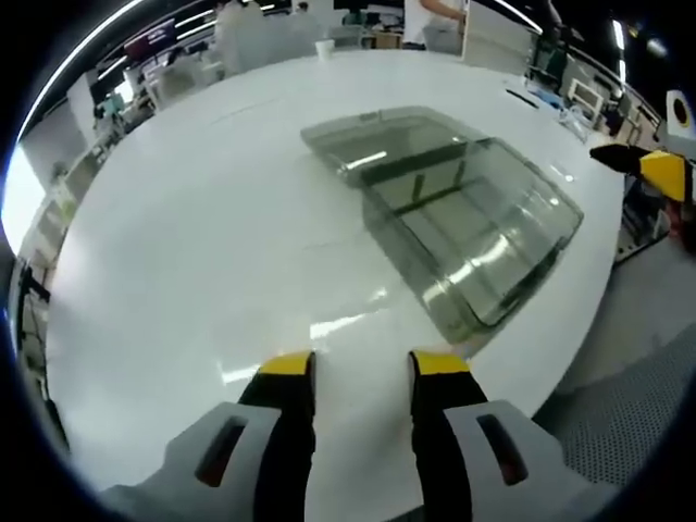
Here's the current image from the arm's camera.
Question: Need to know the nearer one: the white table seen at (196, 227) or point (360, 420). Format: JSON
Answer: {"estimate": "point (360, 420)"}

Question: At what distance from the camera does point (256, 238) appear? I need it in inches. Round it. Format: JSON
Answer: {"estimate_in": 7}

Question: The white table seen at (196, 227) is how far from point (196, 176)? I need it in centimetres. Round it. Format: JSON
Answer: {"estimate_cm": 10}

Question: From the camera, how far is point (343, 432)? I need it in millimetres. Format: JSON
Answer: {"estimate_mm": 101}

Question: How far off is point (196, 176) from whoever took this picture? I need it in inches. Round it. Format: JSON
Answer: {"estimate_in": 9}

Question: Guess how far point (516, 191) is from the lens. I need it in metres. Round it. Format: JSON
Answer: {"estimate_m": 0.19}

